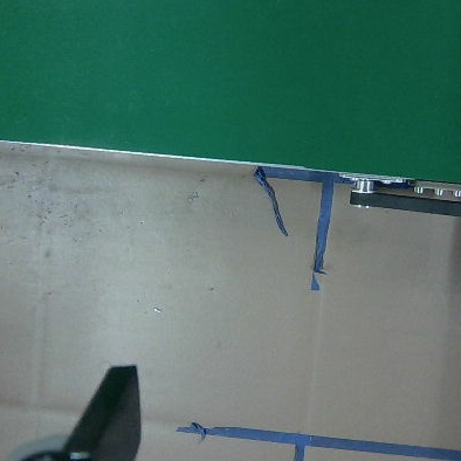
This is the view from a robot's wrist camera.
Vertical end effector aim correction toward the belt at pixel <212, 40> (wrist cam) = up
the belt at pixel <212, 40> left/right from fingers = left 5 cm
approach-axis distance from fingertips to the belt at pixel <212, 40> = 26 cm
